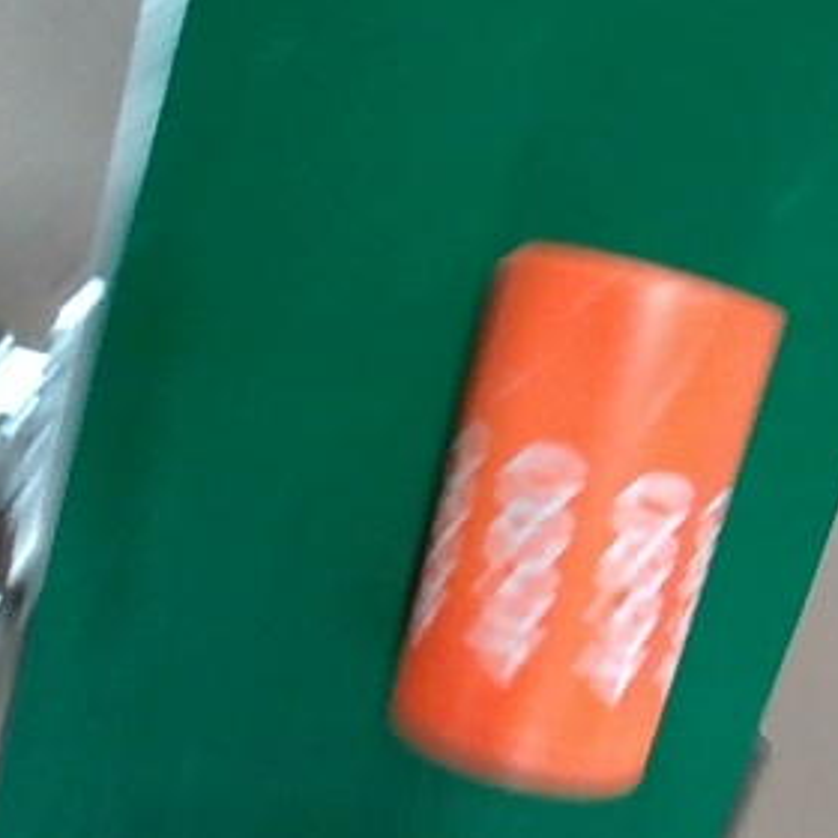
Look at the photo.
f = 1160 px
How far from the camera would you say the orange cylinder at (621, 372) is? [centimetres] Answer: 19.0 cm
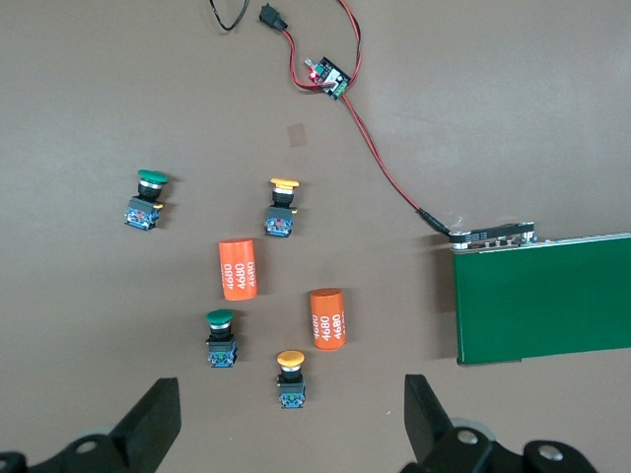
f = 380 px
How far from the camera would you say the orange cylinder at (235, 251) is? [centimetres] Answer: 51.4 cm
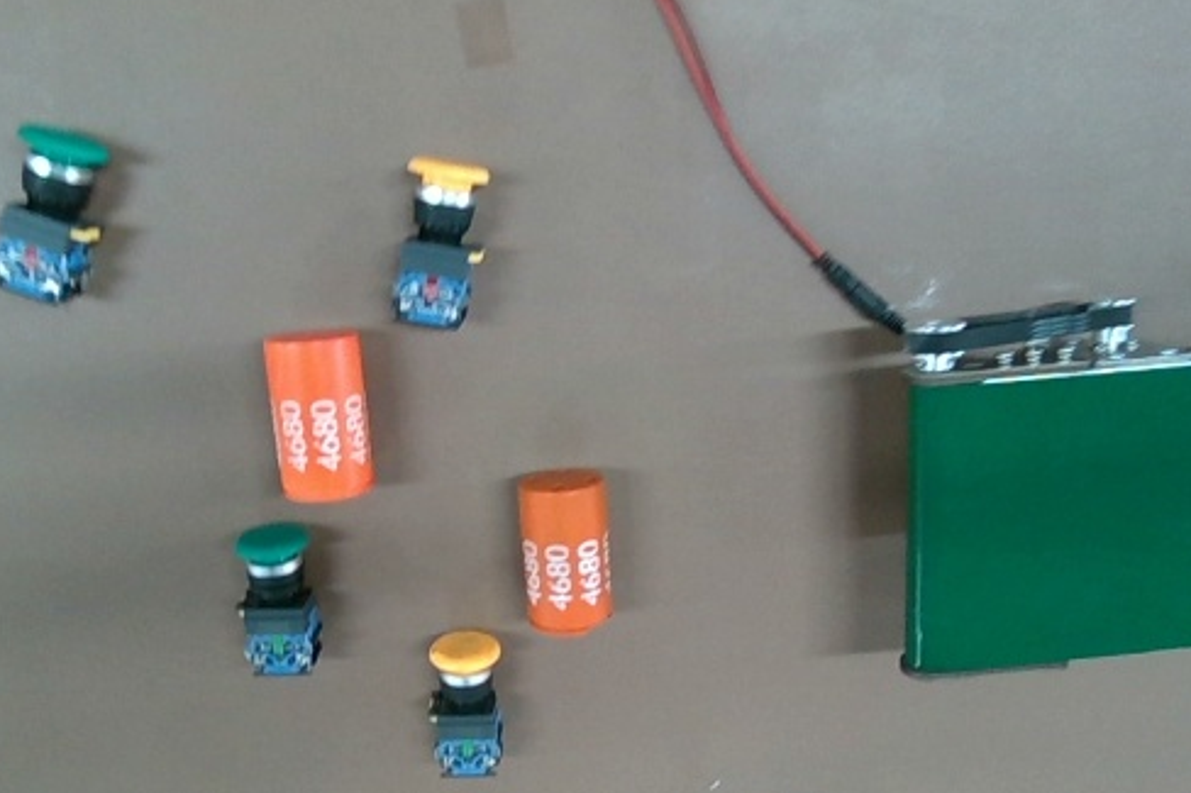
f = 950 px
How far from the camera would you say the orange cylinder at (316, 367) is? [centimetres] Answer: 45.6 cm
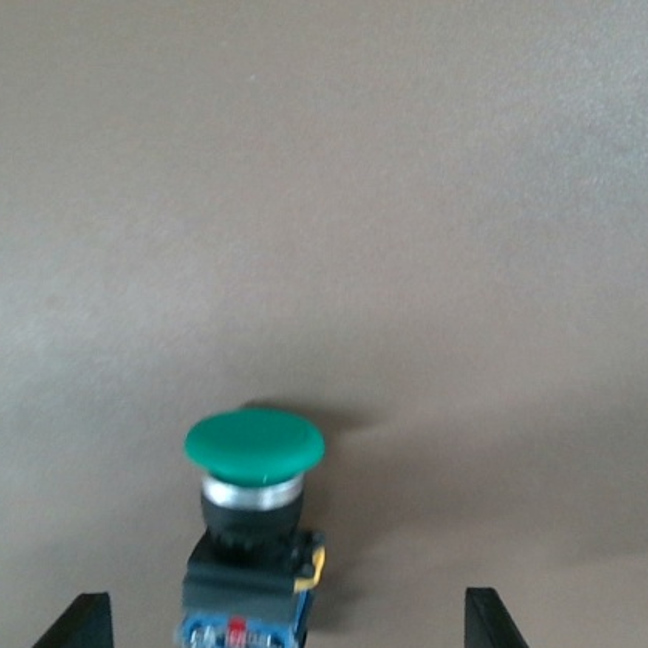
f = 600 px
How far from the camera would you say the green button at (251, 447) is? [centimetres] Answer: 16.3 cm
